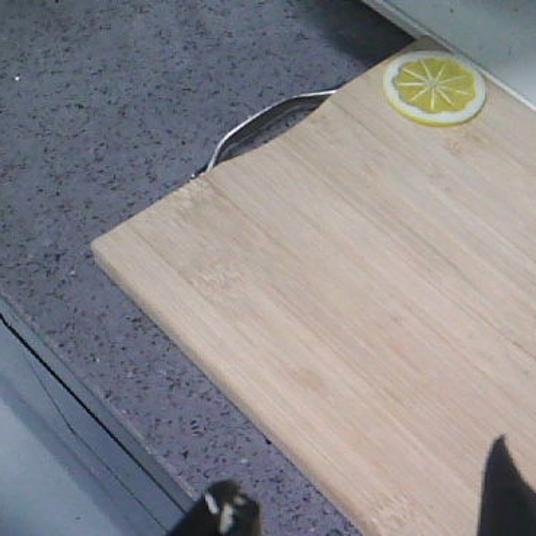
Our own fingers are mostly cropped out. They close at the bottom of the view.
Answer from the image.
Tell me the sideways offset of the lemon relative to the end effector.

Right 0.042 m

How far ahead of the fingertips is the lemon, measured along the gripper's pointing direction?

0.332 m

